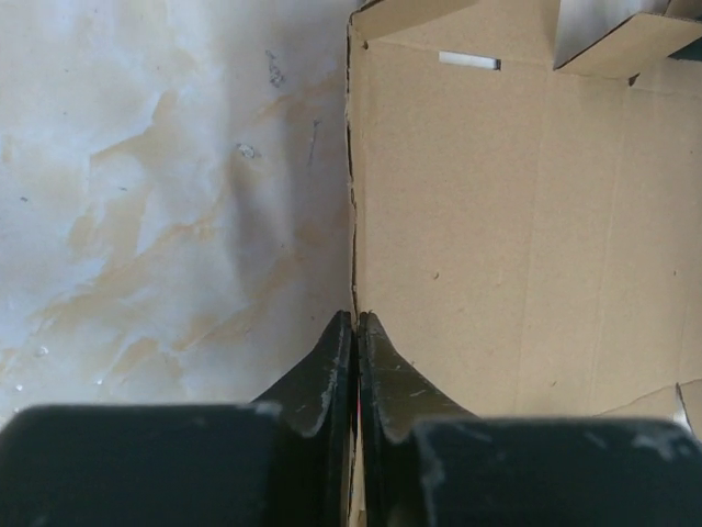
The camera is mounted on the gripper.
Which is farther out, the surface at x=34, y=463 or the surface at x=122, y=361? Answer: The surface at x=122, y=361
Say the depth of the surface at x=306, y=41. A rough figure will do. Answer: Roughly 145 millimeters
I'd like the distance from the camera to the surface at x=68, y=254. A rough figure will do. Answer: Roughly 127 millimeters
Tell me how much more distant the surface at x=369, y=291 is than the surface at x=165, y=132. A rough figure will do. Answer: Roughly 40 millimeters
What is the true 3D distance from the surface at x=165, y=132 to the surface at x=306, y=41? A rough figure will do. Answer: Roughly 51 millimeters
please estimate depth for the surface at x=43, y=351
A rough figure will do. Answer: Roughly 129 millimeters
